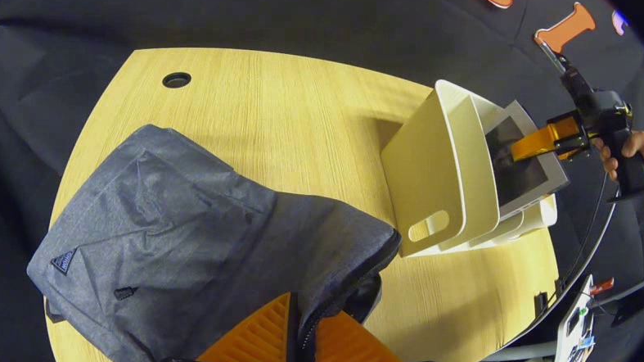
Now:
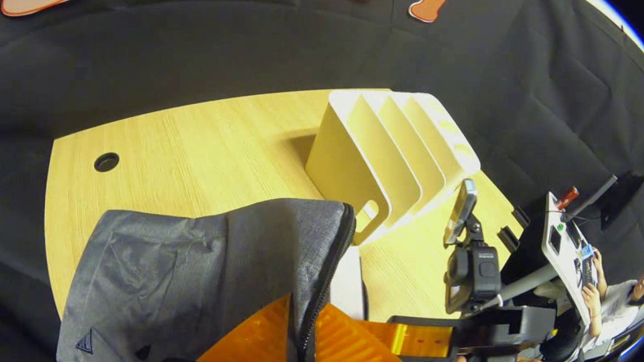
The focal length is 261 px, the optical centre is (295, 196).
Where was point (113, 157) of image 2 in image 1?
[185, 78]
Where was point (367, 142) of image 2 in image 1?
[459, 145]
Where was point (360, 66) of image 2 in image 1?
[470, 73]
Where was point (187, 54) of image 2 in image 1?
[299, 0]
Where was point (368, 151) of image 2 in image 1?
[456, 155]
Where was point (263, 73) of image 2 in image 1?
[372, 45]
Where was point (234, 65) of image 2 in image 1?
[344, 27]
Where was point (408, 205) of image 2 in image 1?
[478, 232]
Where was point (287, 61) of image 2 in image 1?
[400, 40]
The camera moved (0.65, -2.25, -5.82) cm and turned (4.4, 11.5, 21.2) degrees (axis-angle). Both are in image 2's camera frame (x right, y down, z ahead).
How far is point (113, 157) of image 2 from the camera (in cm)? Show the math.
Match in image 1: (185, 78)
Lens distortion: too large to triangulate
Depth ≈ 43.6 cm
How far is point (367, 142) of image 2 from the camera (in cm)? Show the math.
Match in image 1: (459, 145)
Lens distortion: too large to triangulate
Depth ≈ 44.9 cm
